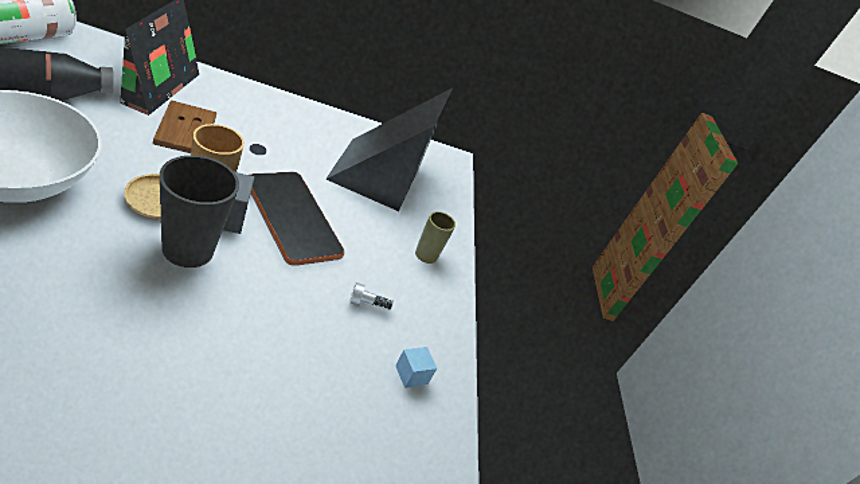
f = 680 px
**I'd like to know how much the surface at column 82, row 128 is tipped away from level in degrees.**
66°

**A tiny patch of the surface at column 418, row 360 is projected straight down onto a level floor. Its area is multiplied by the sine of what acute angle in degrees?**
89°

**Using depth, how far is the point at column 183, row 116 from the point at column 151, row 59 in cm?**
7.4 cm

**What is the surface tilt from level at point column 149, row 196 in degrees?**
0°

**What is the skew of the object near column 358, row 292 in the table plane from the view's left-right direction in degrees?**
6°

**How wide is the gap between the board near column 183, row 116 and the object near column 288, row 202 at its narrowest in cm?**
5.8 cm

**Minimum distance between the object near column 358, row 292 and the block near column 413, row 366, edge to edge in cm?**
6.2 cm

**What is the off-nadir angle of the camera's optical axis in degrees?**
52°

